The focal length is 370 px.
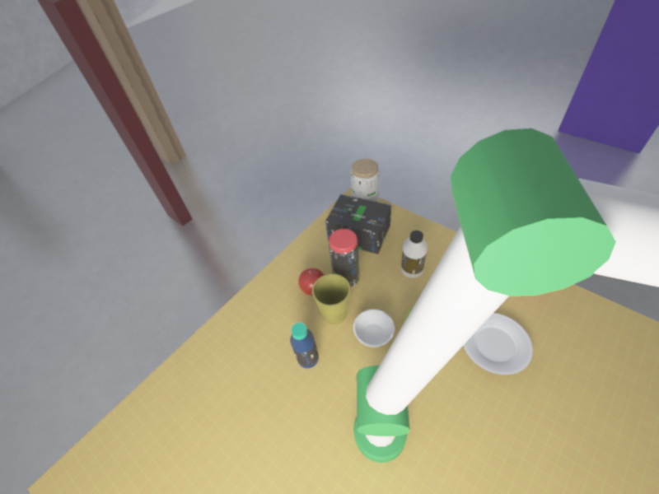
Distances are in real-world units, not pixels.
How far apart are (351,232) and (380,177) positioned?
1385 mm

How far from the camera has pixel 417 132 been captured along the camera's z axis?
2.390 metres

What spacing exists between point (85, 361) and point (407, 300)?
143.7cm

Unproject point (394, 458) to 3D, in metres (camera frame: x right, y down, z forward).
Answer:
(0.116, 0.378, 0.654)

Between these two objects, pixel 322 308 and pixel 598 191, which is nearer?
pixel 598 191

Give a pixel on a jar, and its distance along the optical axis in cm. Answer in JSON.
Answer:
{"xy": [365, 179], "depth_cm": 97.1}

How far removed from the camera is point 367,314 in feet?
2.750

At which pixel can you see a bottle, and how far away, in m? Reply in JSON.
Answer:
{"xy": [304, 346], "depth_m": 0.717}

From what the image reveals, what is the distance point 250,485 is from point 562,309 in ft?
2.456

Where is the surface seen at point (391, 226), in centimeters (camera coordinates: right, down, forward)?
(17.6, -5.7, 103.5)

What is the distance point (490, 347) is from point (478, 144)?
25.80 inches

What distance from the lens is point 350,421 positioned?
2.350ft

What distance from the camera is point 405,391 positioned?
428mm

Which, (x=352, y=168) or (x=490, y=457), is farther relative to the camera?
(x=352, y=168)

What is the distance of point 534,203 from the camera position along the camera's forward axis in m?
0.196

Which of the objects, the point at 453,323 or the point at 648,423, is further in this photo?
the point at 648,423

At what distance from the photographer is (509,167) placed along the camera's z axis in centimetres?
21.9

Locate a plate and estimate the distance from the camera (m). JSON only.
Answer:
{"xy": [500, 346], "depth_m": 0.782}

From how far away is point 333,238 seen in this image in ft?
2.700

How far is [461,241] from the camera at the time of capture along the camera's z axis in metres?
0.258
